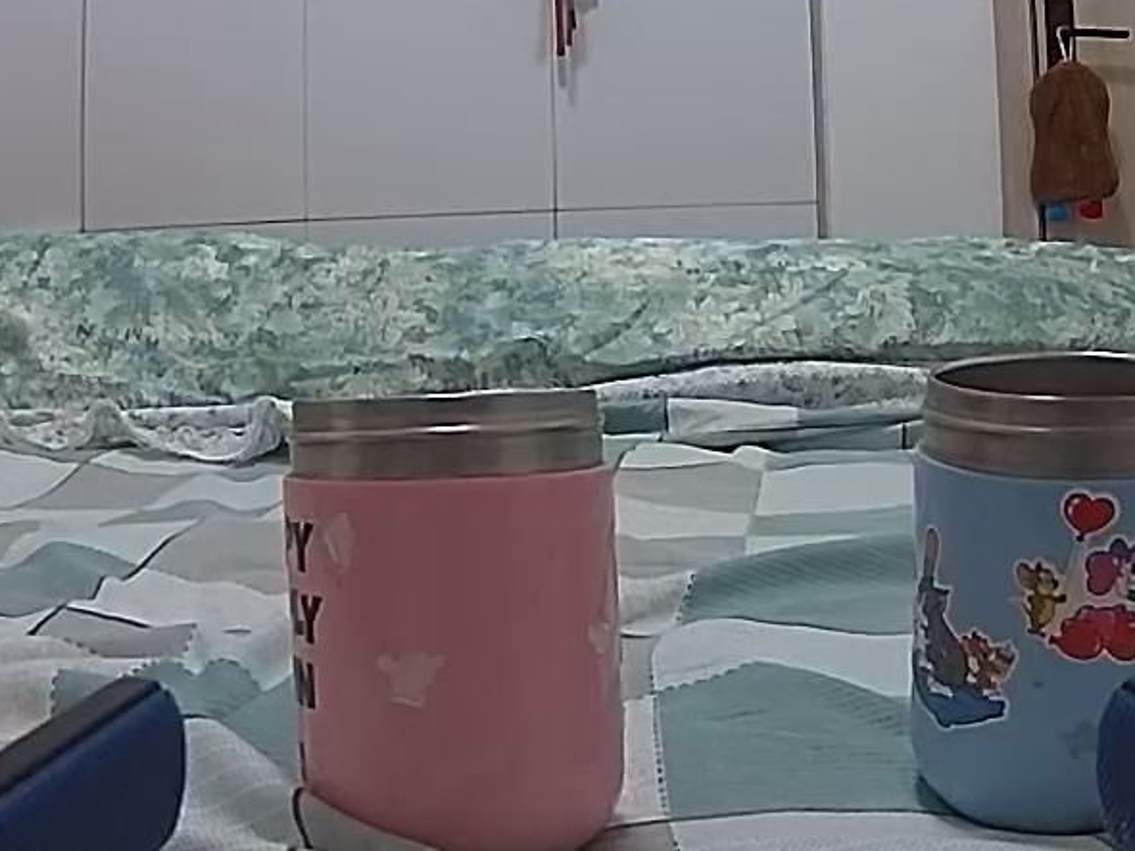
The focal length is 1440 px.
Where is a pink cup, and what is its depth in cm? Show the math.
Pixel: (456, 629)
Edges: (292, 640), (618, 625)
Apparent span = √((618 − 292)² + (640 − 625)²) = 326 px
Real span ≈ 8.0 cm
Depth = focal length × real span ÷ apparent span = 1440 × 8.0 ÷ 326 = 35.3 cm
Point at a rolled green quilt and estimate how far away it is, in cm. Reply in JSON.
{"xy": [575, 304], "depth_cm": 121.8}
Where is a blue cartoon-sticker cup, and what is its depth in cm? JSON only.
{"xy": [1070, 615], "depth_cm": 32.6}
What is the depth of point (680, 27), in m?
2.39
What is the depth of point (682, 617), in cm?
58.1
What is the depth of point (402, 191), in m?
2.42
